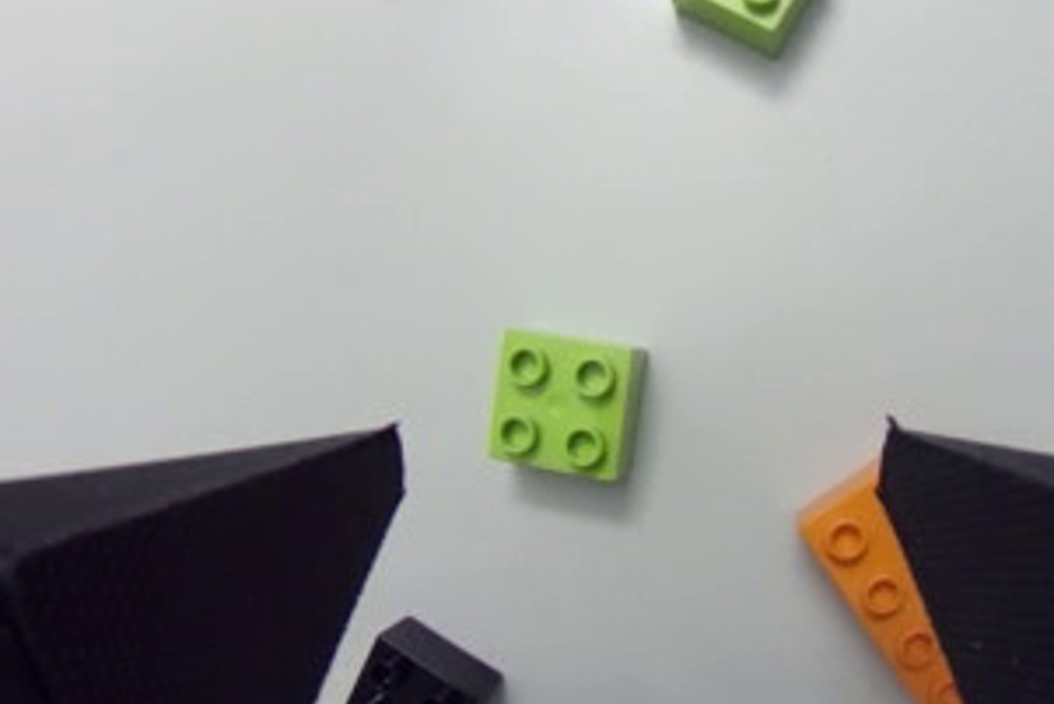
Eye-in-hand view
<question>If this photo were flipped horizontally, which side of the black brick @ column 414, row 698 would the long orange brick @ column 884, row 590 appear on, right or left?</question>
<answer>left</answer>
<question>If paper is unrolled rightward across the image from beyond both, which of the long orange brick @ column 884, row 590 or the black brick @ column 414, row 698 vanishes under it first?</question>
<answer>the black brick</answer>
